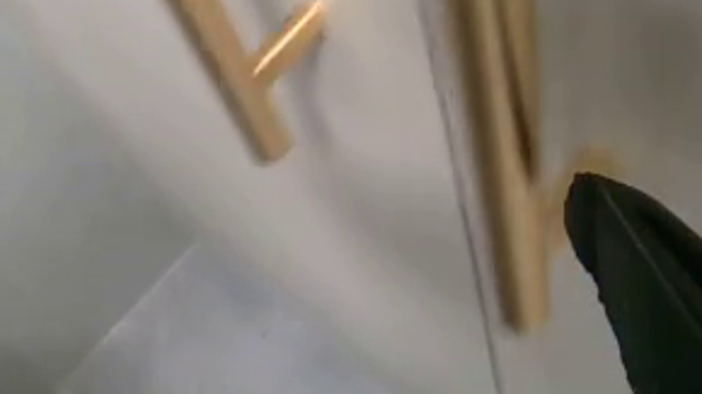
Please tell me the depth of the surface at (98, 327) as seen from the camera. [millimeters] approximately 805 mm
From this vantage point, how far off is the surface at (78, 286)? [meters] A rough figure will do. approximately 0.75 m
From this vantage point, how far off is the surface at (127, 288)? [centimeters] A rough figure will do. approximately 80 cm
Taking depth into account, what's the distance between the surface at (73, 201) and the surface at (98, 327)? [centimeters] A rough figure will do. approximately 18 cm
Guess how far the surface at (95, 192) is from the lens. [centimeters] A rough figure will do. approximately 70 cm
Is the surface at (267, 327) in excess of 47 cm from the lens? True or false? true
